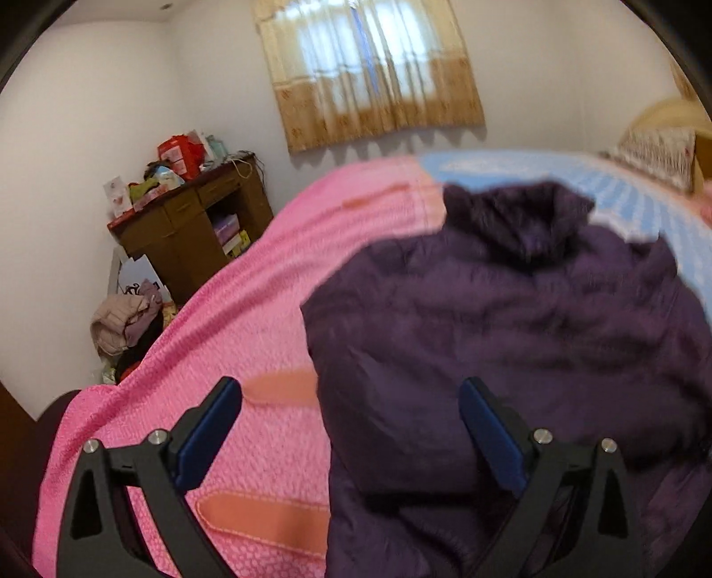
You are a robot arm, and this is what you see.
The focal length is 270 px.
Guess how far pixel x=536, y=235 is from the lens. 0.26m
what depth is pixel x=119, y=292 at 1.17m
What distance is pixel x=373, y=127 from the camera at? 1.59m
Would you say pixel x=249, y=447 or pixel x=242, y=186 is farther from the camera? pixel x=242, y=186
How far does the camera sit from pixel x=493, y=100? 1.31m
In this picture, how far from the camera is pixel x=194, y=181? 1.24m
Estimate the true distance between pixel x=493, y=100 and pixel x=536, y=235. 1.86m
